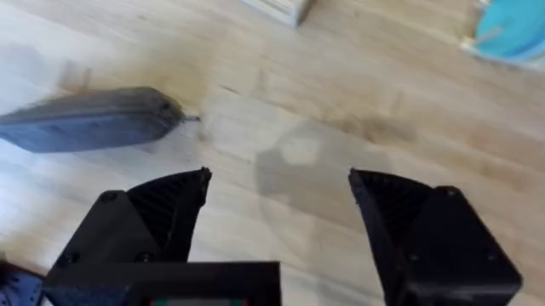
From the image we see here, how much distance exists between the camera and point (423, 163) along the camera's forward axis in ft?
1.545

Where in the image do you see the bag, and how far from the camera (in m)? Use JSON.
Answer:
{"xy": [89, 121], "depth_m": 0.385}

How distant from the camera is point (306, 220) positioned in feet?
1.568

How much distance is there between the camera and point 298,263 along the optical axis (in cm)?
48.1

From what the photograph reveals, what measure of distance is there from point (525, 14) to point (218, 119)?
44.6 centimetres

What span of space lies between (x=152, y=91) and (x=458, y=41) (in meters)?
0.458

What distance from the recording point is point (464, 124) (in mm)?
467

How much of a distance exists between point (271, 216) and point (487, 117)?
35.8 centimetres

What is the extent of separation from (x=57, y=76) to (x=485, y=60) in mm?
649

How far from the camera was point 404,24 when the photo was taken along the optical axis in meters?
0.463

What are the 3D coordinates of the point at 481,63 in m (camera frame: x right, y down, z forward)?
(0.307, -0.128, 0.463)

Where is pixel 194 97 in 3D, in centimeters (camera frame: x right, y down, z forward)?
(-12.4, -7.9, 47.4)

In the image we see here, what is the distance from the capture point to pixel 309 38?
46.7cm

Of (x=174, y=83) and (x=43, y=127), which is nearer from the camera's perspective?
(x=43, y=127)

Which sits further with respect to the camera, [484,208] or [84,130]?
[484,208]

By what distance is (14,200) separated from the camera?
489 millimetres

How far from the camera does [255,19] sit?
18.44 inches
